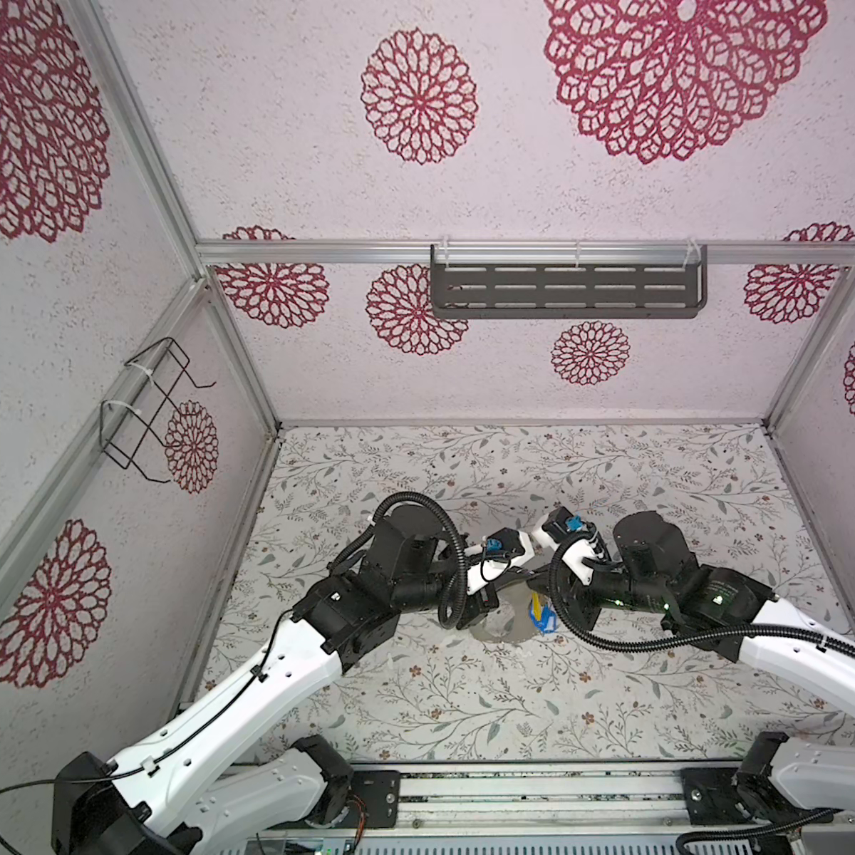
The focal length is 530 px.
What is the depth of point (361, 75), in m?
0.76
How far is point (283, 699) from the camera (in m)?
0.47
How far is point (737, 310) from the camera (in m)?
1.07
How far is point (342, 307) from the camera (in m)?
1.05
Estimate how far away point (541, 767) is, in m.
0.79
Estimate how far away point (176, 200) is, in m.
0.87
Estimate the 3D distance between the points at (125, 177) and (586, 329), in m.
0.81
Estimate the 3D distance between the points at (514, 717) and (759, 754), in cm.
34.6
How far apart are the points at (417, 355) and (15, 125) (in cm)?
67.0
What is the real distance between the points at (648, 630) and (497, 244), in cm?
73.0
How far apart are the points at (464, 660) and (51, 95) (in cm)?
95.7
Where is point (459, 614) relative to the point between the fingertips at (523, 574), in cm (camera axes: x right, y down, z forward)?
-8.1, 3.7, -5.8
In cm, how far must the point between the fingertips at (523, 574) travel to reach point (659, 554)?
21.2
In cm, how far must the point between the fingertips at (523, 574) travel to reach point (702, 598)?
23.9
